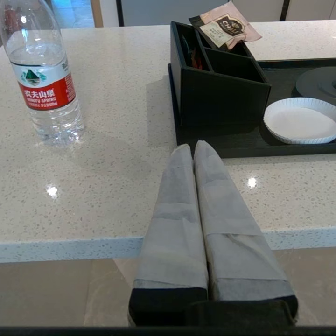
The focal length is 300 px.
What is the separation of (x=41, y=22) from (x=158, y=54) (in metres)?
0.354

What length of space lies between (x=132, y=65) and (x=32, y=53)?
30.5 centimetres

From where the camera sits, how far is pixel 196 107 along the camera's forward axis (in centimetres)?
38.9

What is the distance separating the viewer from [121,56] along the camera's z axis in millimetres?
607

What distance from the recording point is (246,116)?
1.328 feet

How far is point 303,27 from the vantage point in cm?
71.8

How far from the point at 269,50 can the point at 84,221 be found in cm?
51.7

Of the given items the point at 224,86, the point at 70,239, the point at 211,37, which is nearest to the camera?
the point at 70,239

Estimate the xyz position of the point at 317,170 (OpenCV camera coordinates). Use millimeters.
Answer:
(179, 2, 362)

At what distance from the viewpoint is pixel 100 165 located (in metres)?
0.381

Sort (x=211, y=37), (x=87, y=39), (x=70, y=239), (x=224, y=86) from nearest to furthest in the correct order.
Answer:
(x=70, y=239)
(x=224, y=86)
(x=211, y=37)
(x=87, y=39)

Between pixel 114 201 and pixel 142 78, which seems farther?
pixel 142 78

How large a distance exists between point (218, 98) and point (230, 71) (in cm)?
8.5

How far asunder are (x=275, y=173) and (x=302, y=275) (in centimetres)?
102.6

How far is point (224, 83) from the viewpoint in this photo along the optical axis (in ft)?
1.201

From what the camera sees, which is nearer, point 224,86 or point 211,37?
point 224,86

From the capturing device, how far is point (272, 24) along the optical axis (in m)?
0.736

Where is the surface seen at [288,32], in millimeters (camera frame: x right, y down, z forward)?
(278, -314, 697)

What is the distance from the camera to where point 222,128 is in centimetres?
41.0

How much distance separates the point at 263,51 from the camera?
0.623 metres

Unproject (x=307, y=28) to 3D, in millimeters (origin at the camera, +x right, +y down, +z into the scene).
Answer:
(330, -329, 712)

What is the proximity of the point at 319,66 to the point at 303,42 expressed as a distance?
4.47 inches

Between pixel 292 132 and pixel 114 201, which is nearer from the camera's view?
pixel 114 201
